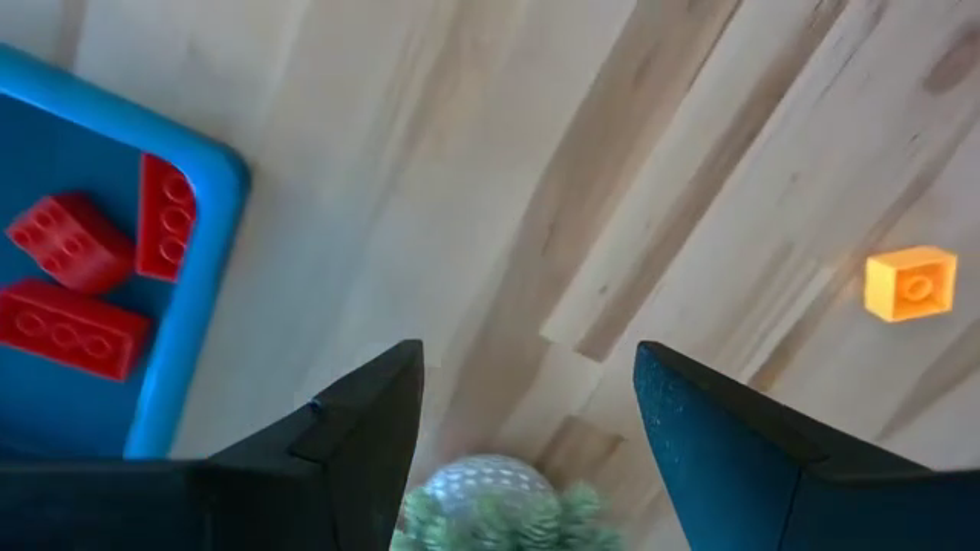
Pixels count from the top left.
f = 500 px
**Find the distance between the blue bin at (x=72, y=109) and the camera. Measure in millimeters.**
approx. 179 millimetres

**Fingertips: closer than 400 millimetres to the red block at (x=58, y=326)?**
yes

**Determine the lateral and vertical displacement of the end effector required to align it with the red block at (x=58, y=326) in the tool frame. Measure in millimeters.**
236 millimetres left / 54 millimetres down

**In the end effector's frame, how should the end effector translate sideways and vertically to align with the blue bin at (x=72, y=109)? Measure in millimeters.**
164 millimetres left / 53 millimetres up

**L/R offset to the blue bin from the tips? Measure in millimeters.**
164 millimetres left

